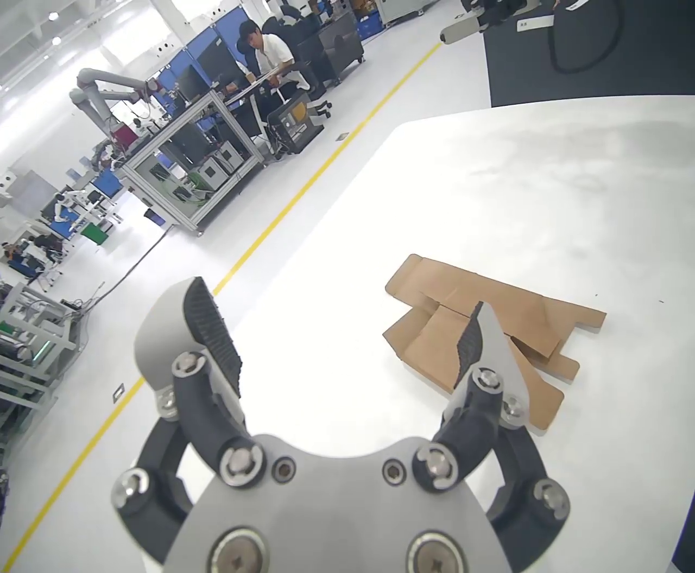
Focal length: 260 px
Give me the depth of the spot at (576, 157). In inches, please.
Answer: About 14.1 inches
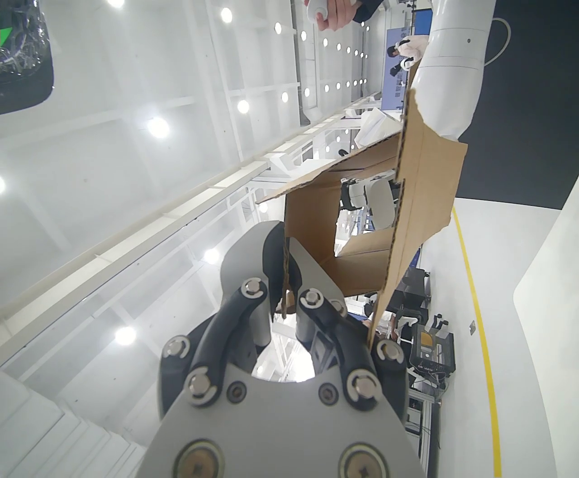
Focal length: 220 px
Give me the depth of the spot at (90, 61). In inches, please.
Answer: About 156.7 inches
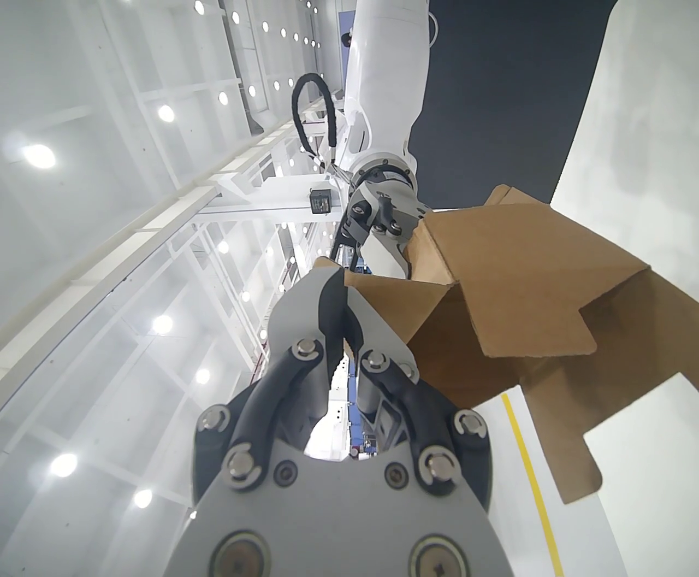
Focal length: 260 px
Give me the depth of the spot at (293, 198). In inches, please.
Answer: About 302.3 inches
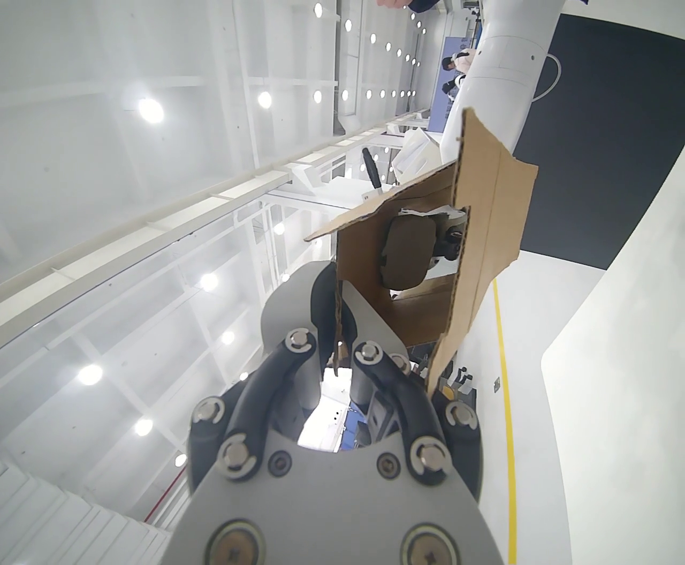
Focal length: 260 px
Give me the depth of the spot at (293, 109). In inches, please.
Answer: About 304.2 inches
